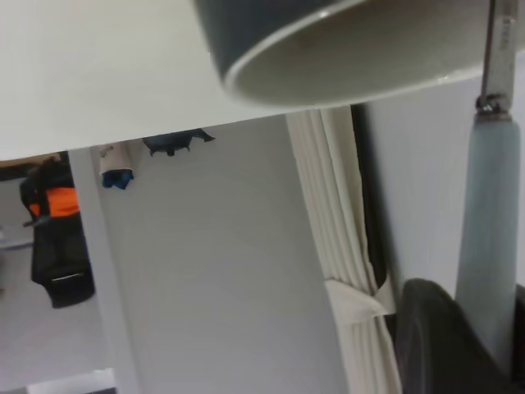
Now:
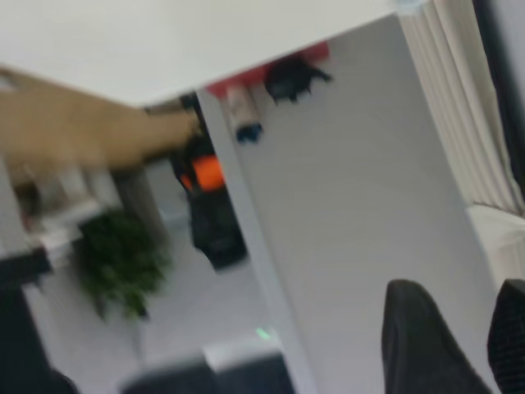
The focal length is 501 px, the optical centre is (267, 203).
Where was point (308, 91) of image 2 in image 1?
[187, 147]
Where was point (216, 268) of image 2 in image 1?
[55, 305]
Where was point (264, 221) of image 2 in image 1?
[122, 272]
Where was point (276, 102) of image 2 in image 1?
[152, 153]
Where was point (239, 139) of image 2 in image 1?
[106, 184]
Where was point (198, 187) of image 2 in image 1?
[48, 215]
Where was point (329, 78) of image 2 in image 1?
[209, 139]
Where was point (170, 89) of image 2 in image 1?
[37, 150]
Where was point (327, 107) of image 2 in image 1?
[204, 164]
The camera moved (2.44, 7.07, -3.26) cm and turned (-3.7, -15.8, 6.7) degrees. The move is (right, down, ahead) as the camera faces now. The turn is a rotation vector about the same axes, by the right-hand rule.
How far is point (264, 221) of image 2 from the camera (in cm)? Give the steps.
Match in image 1: (122, 272)
Lens distortion: small
Without the rotation = (122, 272) rotated by (3.7, 15.8, -6.7) degrees = (271, 245)
Shift in y = 245 - 221 = 24 px
Pixels from centre = 245 - 203 = 42 px
Depth = (focal length × move down - pixels from centre × move ahead) / shift = (501 × 7.07 - 42 × (-3.26)) / 24 = (3542.07 - (-136.92)) / 24 = 3678.99 / 24 = 153.3 cm
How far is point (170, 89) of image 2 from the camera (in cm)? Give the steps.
Match in image 1: (37, 150)
Lens distortion: small
Without the rotation = (37, 150) rotated by (3.7, 15.8, -6.7) degrees = (182, 140)
Shift in y = 140 - 89 = 51 px
Pixels from centre = 140 - 203 = -63 px
Depth = (focal length × move down - pixels from centre × move ahead) / shift = (501 × 7.07 - (-63) × (-3.26)) / 51 = (3542.07 - 205.38) / 51 = 3336.69 / 51 = 65.4 cm
